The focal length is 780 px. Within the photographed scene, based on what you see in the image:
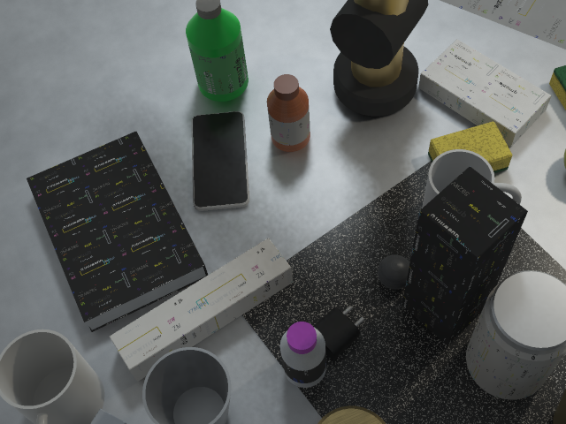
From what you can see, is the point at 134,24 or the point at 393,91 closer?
the point at 393,91

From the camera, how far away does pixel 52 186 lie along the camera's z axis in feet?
3.189

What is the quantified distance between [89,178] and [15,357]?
25.7 cm

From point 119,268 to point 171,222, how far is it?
3.20 inches

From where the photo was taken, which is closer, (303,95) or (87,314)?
(87,314)

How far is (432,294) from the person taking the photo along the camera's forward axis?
81.1cm

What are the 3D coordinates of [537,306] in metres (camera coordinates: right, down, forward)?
(0.237, 0.088, 0.730)

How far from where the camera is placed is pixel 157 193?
0.958 meters

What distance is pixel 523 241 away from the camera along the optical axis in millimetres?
930

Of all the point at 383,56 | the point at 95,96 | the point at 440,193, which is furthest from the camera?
the point at 95,96

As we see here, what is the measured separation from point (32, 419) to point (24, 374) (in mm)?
62

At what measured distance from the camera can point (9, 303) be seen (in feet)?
3.054

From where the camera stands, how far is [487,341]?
755mm

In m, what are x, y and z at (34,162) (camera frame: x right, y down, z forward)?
(-0.326, -0.064, 1.031)

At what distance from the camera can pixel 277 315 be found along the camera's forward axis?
90.1 centimetres

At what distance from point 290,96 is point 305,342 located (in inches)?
12.14

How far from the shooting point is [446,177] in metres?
0.933
